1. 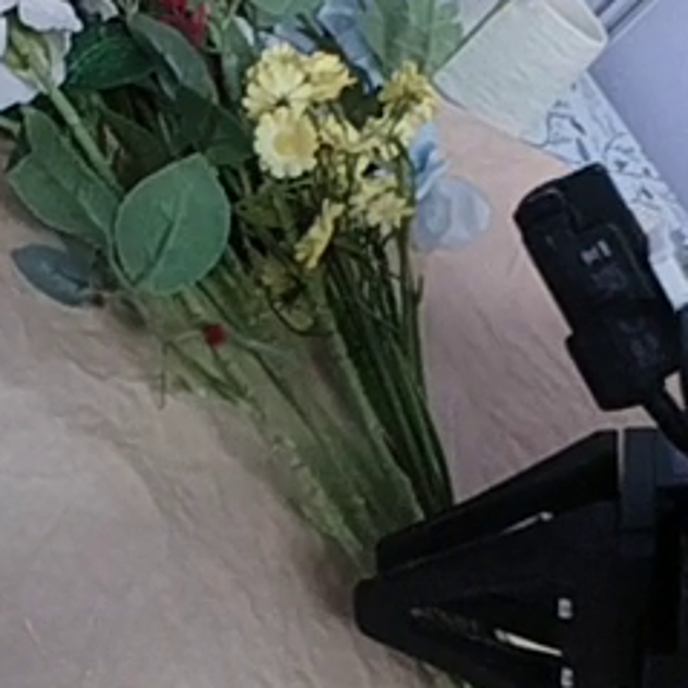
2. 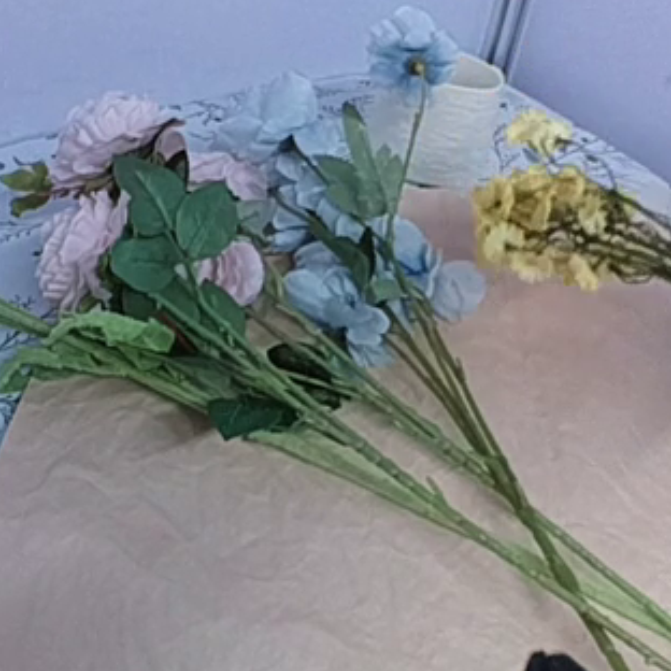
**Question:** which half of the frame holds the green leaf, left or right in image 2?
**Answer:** left

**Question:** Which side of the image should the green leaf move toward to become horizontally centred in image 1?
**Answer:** right

